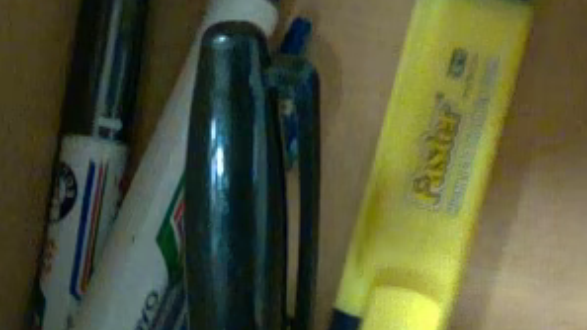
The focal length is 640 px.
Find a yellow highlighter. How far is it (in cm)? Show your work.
Position in the image: (471, 16)
Opposite edges: (362, 203), (471, 232)
Size in pixels = sqrt((471 - 362)**2 + (232 - 203)**2) = 113 px
Physical size ~ 2.5 cm
Distance = focal length * physical size / size in pixels = 640 * 2.5 / 113 = 14.2 cm
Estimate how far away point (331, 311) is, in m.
0.150
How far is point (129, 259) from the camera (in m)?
0.128
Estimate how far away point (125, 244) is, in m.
0.129
